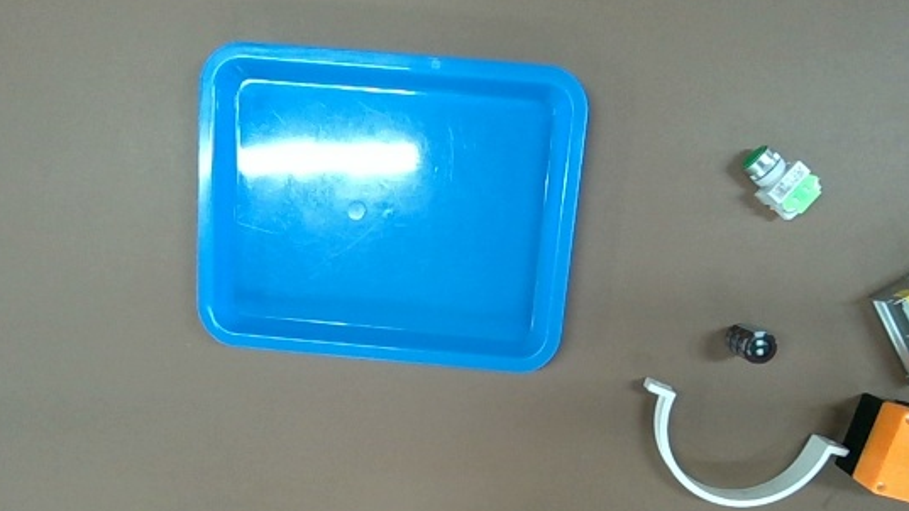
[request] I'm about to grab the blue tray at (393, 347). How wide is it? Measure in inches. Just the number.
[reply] 13.1
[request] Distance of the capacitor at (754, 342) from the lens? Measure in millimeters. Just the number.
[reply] 566
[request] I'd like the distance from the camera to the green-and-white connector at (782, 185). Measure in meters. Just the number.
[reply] 0.553
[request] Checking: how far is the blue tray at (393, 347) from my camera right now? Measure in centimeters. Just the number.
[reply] 60.0
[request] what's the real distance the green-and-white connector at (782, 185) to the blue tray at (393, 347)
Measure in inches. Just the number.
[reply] 14.3
